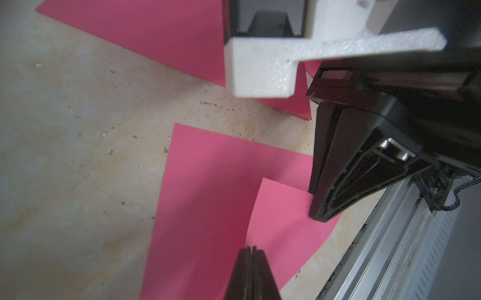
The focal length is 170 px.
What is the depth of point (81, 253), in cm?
11.3
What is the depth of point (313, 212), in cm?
12.4
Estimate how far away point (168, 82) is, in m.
0.153
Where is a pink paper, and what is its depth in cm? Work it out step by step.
Location: (283, 231)
Endpoints: (252, 210), (313, 254)
Apparent size = √((313 − 252)² + (254 − 210)²) = 75 px
Actual size ≈ 5.7 cm
Depth = focal length × actual size / apparent size = 170 × 5.7 / 75 = 12.9 cm
